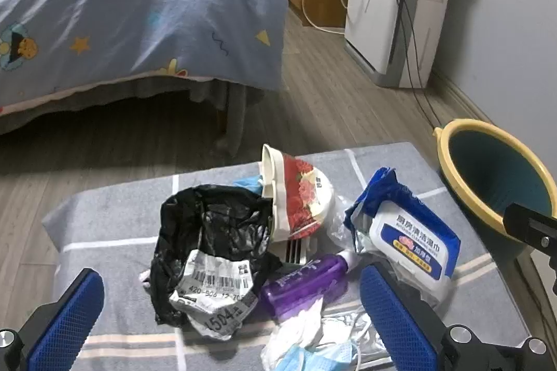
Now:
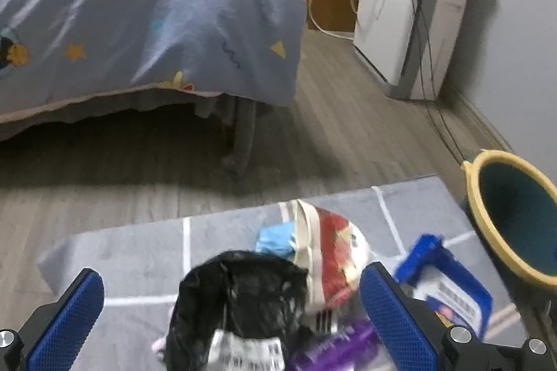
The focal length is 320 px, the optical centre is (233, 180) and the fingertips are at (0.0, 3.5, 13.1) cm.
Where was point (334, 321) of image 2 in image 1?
[303, 255]
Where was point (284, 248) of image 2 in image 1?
[254, 186]
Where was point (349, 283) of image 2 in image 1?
[314, 217]
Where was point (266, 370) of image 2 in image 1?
[235, 286]
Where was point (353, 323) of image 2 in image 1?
[322, 258]
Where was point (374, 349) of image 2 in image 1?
[343, 285]
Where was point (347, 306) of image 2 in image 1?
[315, 244]
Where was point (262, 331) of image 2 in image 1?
[232, 253]
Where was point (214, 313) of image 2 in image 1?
[191, 237]
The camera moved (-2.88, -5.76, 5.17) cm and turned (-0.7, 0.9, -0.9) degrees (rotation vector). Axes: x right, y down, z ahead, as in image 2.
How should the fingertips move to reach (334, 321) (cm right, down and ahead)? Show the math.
Match in image 1: (303, 255)
Lens distortion: too large to triangulate
Depth ≈ 27.1 cm
Right of the camera ≈ 9.6 cm
Down from the camera ≈ 13.4 cm
Offset = (right, down, depth) - fingertips = (9.6, 13.4, 27.1) - (0.0, 3.5, 13.1) = (9.6, 9.9, 14.0) cm
Is that point where the fingertips would close? no
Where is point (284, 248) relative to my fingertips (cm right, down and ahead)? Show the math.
Match in image 1: (254, 186)
Lens distortion: small
Corrected for the turn = (254, 186) rotated by (0.7, -0.9, 0.9) degrees = (249, 182)
Shift in y = 182 - 248 = -66 px
Pixels from centre = 182 - 180 = 2 px
Depth = (focal length × move down - pixels from centre × move ahead) / shift = (320 × (-5.76) - 2 × 5.17) / (-66) = (-1843.2 - 10.34) / (-66) = -1853.54 / (-66) = 28.1 cm
Right of the camera ≈ 4.6 cm
Down from the camera ≈ 6.1 cm
Offset = (right, down, depth) - fingertips = (4.6, 6.1, 28.1) - (0.0, 3.5, 13.1) = (4.6, 2.6, 15.0) cm
Is that point where the fingertips would close? no
